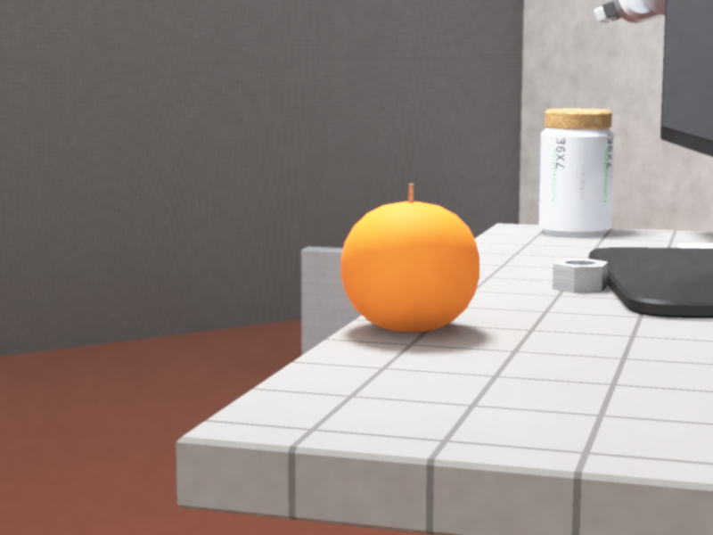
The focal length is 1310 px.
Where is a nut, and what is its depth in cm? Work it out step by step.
Pixel: (579, 275)
Endpoints: (553, 275), (606, 275)
Size in the image = 606 - 553 = 53 px
True size ≈ 3.4 cm
Depth = focal length × true size / size in the image = 1310 × 3.4 / 53 = 84.0 cm
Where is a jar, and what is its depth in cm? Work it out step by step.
Pixel: (577, 173)
Endpoints: (575, 237), (578, 109)
Size in the image = √((578 - 575)² + (237 - 109)²) = 128 px
True size ≈ 10.6 cm
Depth = focal length × true size / size in the image = 1310 × 10.6 / 128 = 108.5 cm
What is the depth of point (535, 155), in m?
4.963
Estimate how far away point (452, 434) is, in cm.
52.4
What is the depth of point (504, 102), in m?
4.957
